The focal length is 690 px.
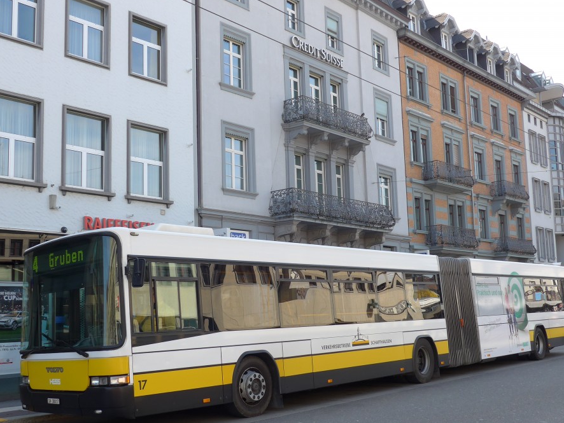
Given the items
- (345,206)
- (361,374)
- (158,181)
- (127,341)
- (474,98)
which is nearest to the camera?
(127,341)

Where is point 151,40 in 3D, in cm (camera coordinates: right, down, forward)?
(-385, -503, 2027)

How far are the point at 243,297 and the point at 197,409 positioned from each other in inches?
92.3

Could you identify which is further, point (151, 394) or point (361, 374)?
point (361, 374)

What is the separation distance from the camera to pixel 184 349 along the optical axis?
31.4 ft

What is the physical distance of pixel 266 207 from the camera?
76.2 feet

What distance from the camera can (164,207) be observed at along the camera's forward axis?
1946 centimetres

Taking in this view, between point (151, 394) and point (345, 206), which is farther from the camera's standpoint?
point (345, 206)

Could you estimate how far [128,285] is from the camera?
29.4 feet

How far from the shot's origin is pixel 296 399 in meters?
12.9

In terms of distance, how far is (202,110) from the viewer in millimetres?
21215

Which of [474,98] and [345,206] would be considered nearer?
[345,206]

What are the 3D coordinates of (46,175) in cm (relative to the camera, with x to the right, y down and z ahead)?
(-577, -89, 1661)

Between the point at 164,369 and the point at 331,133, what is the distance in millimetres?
17290

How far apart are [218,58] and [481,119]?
2155 cm

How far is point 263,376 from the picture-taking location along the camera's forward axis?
431 inches

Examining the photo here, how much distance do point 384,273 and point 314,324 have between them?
2.86m

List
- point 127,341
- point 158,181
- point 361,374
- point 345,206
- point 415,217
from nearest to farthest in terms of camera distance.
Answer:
1. point 127,341
2. point 361,374
3. point 158,181
4. point 345,206
5. point 415,217

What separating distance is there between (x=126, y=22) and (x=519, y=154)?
30.7 metres

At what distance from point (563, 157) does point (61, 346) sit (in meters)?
46.0

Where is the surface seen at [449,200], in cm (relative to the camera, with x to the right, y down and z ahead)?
(836, -53, 3497)

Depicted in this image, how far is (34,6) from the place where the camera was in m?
17.2

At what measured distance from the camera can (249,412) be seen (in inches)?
413
